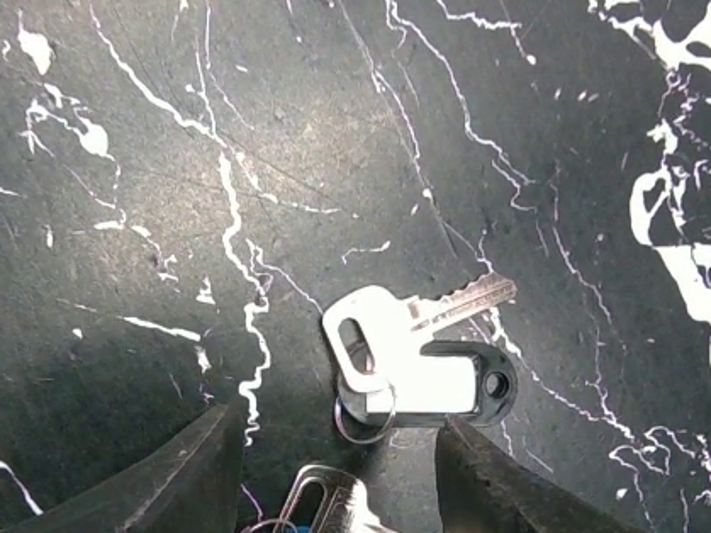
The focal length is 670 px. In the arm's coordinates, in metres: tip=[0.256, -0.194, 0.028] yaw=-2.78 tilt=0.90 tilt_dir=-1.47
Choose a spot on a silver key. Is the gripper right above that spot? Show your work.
Silver key: at (347, 530)
Going straight down, the gripper lands at: (318, 417)
Error right in the image ≈ 0.006 m
Error up in the image ≈ -0.028 m
Image right, in the arm's axes = (cos(yaw), sin(yaw)) = (cos(-2.78), sin(-2.78)) = (-0.935, -0.354)
Image up, in the arm's axes = (-sin(yaw), cos(yaw)) = (0.354, -0.935)
Move = error right · image right + error up · image up = 0.006 · (-0.935, -0.354) + (-0.028) · (0.354, -0.935) = (-0.016, 0.024) m
New position = tip + move = (0.256, -0.194) + (-0.016, 0.024) = (0.240, -0.170) m
Distance to move = √((-0.016)² + 0.024²) = 0.029 m
Lined up (within 0.02 m)? 0.029 ≥ 0.02, so no
